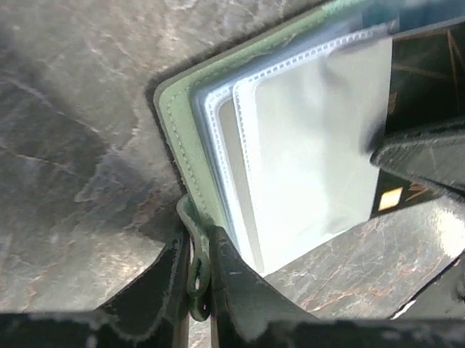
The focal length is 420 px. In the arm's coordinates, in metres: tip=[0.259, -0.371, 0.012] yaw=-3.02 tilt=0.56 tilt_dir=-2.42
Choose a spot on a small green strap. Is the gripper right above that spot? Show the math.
Small green strap: at (198, 277)
Going straight down, the gripper lands at: (194, 228)
Gap right in the picture ~ -0.015 m
Gap up in the picture ~ 0.012 m, ignoring height (the point only appears below the landing spot because of the viewpoint)
Picture right, in the arm's axes = (cos(yaw), sin(yaw)) = (cos(-3.02), sin(-3.02)) = (-0.993, -0.121)
Picture up, in the arm's axes = (-sin(yaw), cos(yaw)) = (0.121, -0.993)
Move = gap right * picture right + gap up * picture up = -0.015 * (-0.993, -0.121) + 0.012 * (0.121, -0.993) = (0.016, -0.010) m
Target = tip + move = (0.259, -0.371) + (0.016, -0.010) = (0.275, -0.381) m
Length of the move = sqrt(0.016**2 + (-0.010)**2) = 0.019 m
Lined up (within 0.02 m)? 0.019 < 0.02, so yes
